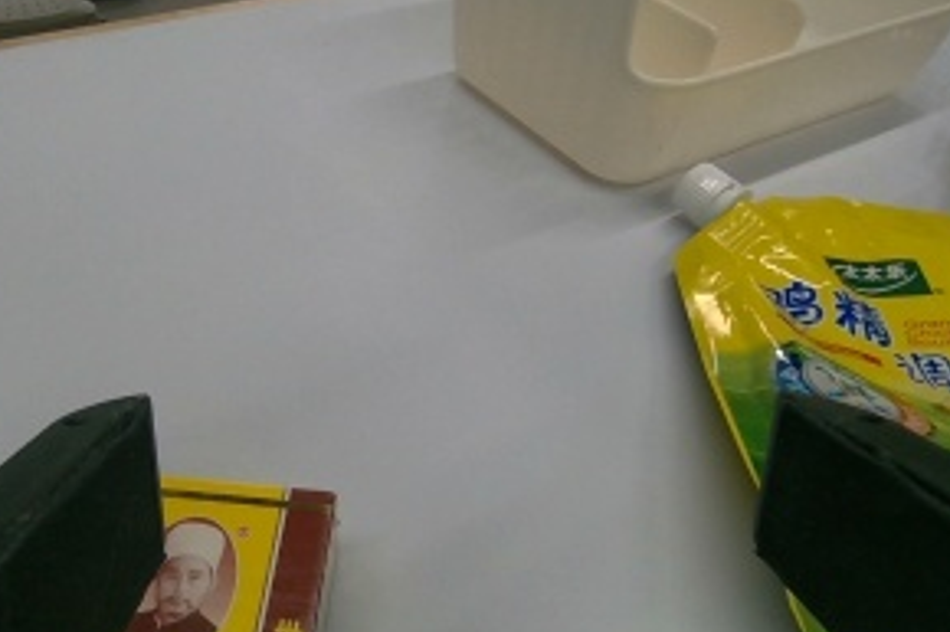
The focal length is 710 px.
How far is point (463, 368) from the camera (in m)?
0.224
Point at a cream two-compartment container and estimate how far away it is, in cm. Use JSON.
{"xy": [650, 80], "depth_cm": 25.1}
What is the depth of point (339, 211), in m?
0.278
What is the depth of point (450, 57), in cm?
37.1
